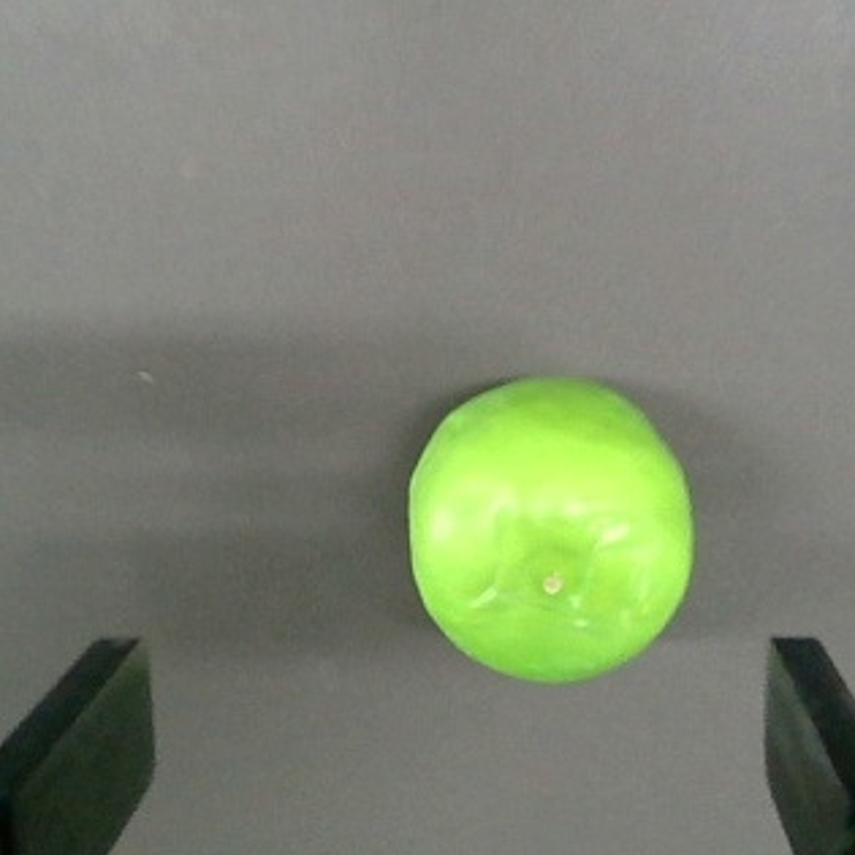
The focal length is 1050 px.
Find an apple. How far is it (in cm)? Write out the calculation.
Location: (555, 525)
Edge pixels: (551, 378), (551, 682)
Apparent span = 682 − 378 = 304 px
Real span ≈ 7.7 cm
Depth = focal length × real span / apparent span = 1050 × 7.7 / 304 = 26.6 cm
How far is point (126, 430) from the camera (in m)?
0.316
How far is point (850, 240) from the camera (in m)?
0.303
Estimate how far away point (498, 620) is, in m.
0.259
